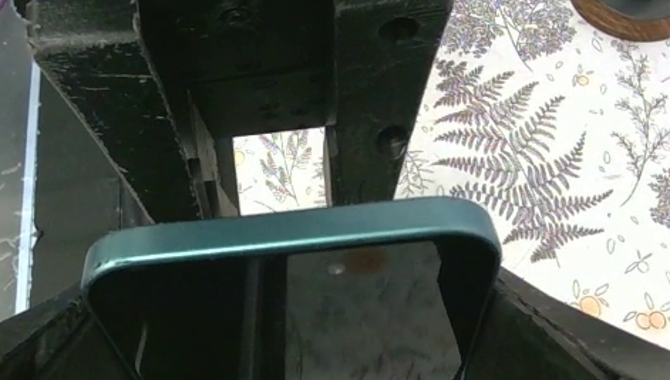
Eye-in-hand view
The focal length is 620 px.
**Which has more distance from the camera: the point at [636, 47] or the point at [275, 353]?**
The point at [636, 47].

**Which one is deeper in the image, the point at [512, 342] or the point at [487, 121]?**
The point at [487, 121].

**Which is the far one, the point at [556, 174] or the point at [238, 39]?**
The point at [556, 174].

